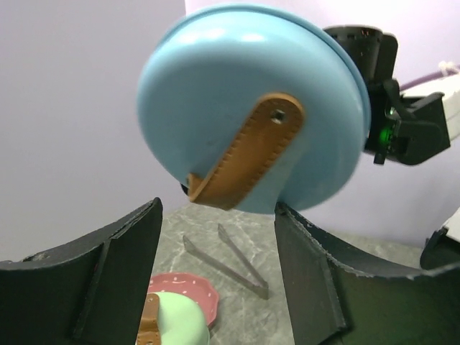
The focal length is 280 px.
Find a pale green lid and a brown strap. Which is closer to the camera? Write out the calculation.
Pale green lid: pixel (172, 322), depth ~ 26.4 cm
Brown strap: pixel (248, 147), depth ~ 11.2 cm
Depths: 11.2 < 26.4
Closer to the camera: brown strap
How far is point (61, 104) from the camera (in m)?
0.646
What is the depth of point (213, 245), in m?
0.719
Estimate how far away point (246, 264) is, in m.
0.626
